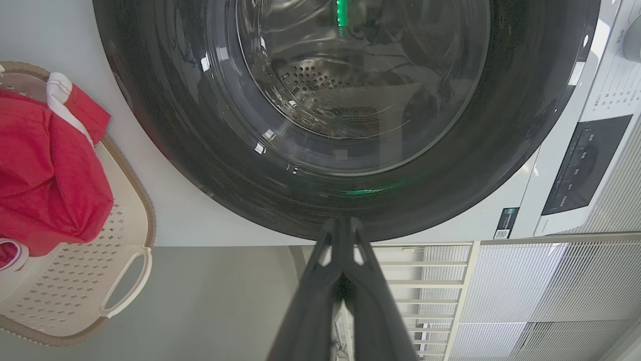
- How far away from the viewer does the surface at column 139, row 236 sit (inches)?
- 20.0 inches.
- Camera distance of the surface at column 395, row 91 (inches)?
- 16.5 inches.
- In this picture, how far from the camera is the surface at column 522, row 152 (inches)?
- 14.1 inches.
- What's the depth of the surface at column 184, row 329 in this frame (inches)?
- 32.3 inches.
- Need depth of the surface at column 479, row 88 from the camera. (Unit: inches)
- 14.2 inches.
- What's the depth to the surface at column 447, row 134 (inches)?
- 15.8 inches.
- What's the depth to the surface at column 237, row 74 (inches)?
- 16.7 inches.
